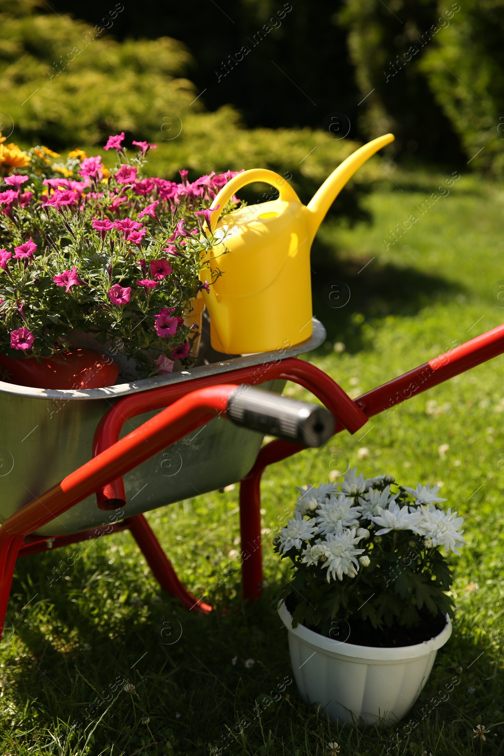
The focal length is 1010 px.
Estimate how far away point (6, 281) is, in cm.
118.1
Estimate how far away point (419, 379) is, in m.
1.235
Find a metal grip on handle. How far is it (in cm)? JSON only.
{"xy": [280, 416], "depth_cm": 89.6}
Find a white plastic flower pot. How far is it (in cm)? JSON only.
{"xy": [360, 673], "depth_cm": 127.8}
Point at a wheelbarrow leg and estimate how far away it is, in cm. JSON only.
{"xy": [254, 514], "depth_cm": 147.1}
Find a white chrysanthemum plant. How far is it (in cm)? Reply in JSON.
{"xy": [369, 553], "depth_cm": 129.7}
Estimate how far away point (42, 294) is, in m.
1.162
